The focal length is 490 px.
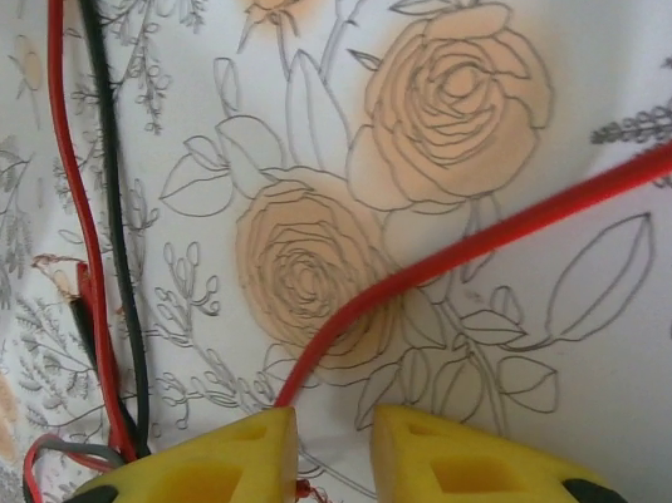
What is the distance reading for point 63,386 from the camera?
0.185m

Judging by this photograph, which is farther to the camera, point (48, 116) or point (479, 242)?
point (48, 116)

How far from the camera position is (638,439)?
0.216 ft

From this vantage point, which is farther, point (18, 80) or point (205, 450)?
point (18, 80)

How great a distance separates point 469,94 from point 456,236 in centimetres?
2.0

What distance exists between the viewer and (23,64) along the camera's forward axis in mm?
134

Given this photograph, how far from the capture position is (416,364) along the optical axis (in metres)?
0.084

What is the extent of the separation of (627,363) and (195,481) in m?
0.063

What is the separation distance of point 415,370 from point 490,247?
1.08 inches

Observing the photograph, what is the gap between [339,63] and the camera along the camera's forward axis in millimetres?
76

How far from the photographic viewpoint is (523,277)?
6.9 centimetres

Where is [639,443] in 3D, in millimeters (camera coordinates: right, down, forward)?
(41, 26, 66)

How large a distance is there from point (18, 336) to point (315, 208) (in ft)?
0.570

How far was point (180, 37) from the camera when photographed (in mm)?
95

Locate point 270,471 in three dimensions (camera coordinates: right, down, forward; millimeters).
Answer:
(-9, 30, 68)

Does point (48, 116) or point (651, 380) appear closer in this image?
point (651, 380)

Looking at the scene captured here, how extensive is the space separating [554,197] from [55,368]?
188 mm

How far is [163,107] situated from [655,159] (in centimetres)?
9.0

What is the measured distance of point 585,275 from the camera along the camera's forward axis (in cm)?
6.4

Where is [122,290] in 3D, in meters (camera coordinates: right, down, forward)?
(-0.056, 0.010, 0.127)

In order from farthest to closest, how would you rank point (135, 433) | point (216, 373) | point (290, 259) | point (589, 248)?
point (135, 433) → point (216, 373) → point (290, 259) → point (589, 248)

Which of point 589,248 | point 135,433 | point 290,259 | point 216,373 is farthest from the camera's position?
point 135,433

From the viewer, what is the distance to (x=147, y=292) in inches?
5.08
